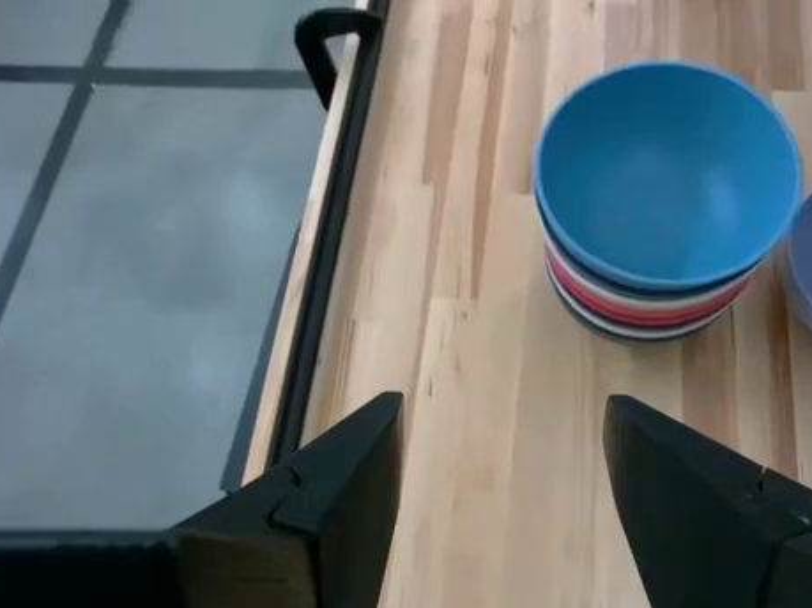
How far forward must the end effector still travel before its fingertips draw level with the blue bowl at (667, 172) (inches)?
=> 12.2
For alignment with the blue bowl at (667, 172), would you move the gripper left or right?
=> right
